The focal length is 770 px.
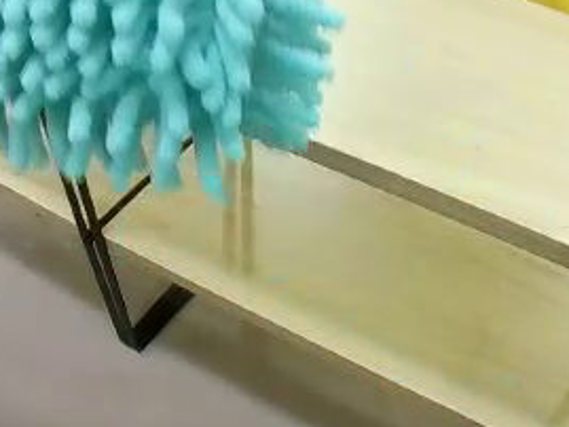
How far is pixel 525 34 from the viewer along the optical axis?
1.481 ft

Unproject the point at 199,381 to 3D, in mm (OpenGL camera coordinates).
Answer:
(-79, -153, -685)

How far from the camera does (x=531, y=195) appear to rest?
0.354 metres

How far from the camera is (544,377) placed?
19.23 inches

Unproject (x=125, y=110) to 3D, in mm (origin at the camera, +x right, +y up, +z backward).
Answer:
(-47, 31, -222)

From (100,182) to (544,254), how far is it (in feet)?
1.353

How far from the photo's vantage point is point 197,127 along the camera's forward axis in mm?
228

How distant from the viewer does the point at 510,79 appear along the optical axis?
418mm

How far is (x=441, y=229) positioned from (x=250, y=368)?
0.227 meters

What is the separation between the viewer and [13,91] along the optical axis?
21.7 cm

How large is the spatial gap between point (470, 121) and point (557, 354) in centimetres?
20.3

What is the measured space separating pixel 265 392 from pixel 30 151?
48.0 cm

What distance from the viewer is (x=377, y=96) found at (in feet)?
1.344

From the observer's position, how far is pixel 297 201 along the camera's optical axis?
0.615m

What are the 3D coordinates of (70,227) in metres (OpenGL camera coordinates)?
(-0.237, -0.013, -0.825)

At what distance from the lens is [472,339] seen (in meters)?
0.513
